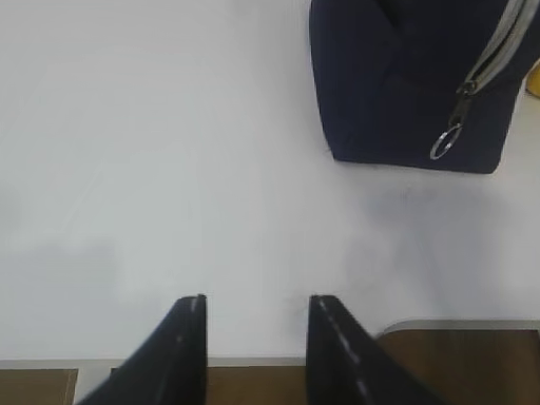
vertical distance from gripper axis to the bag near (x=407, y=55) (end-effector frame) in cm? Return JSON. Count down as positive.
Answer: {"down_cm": -4.4}
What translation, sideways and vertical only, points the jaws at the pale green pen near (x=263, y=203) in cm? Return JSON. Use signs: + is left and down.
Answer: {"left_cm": null, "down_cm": null}
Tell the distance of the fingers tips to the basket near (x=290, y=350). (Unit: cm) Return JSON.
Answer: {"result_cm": null}
